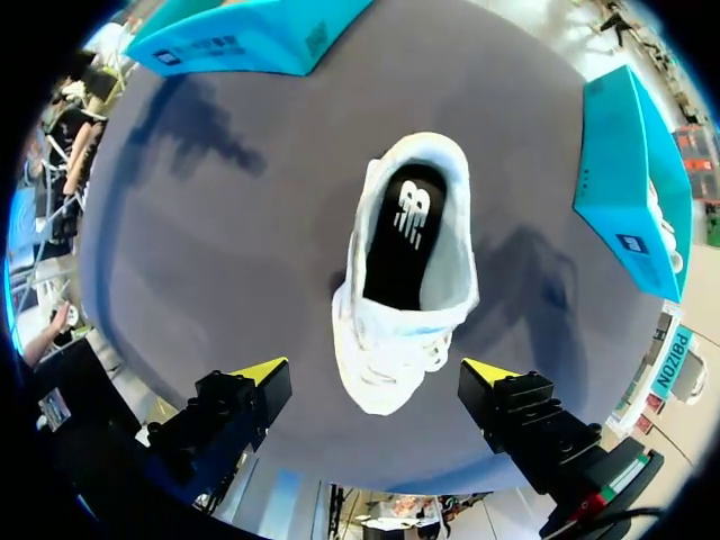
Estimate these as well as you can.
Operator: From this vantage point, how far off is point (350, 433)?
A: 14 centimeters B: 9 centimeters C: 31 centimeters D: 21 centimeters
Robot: C: 31 centimeters
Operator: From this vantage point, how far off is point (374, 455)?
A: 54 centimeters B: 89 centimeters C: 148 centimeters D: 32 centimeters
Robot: D: 32 centimeters
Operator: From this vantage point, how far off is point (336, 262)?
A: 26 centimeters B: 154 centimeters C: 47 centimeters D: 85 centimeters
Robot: A: 26 centimeters
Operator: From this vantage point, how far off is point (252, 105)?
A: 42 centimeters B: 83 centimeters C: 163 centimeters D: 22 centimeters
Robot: D: 22 centimeters
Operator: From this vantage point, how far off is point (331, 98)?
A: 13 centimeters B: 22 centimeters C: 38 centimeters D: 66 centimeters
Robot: B: 22 centimeters
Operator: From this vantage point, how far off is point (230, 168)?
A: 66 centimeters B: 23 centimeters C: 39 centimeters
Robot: B: 23 centimeters
